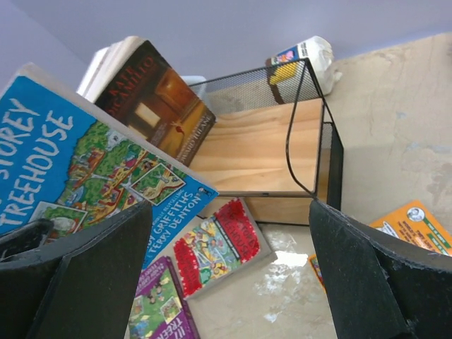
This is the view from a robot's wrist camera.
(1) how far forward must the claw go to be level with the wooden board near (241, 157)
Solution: 22.5 cm in the pointing direction.
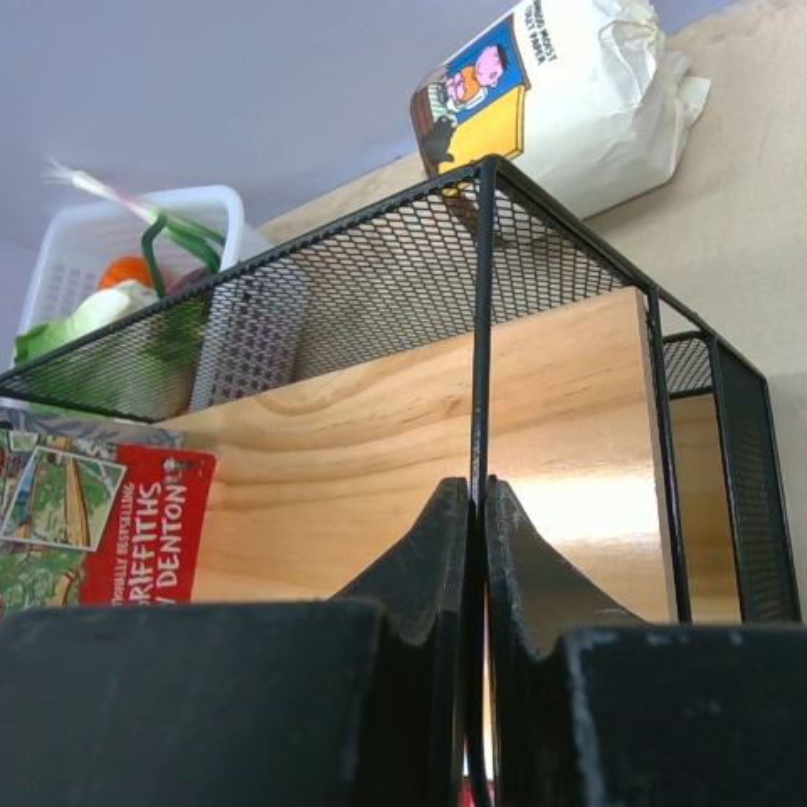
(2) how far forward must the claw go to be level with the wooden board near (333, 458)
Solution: 8.0 cm in the pointing direction.
